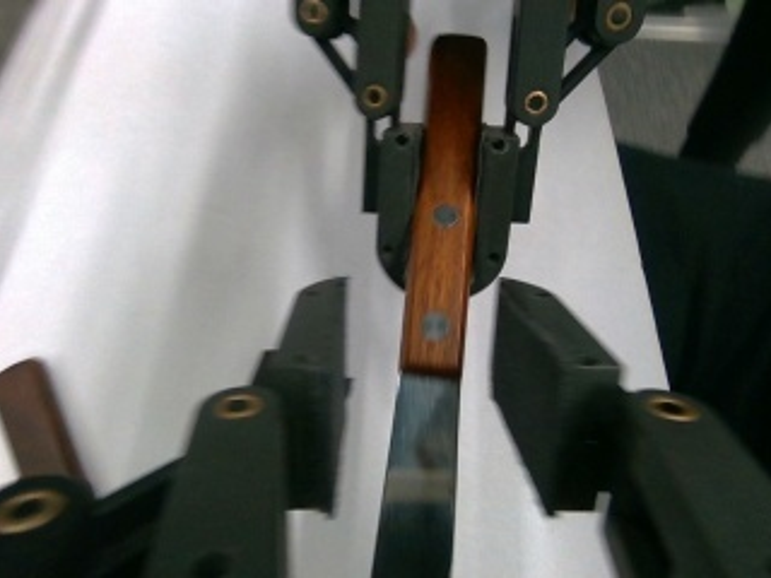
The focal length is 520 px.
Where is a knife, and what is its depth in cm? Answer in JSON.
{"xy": [415, 514], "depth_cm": 7.7}
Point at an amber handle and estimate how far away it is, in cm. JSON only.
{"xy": [437, 285], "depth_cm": 9.2}
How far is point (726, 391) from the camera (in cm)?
25.4
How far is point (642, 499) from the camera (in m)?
0.062
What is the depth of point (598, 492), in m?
0.075
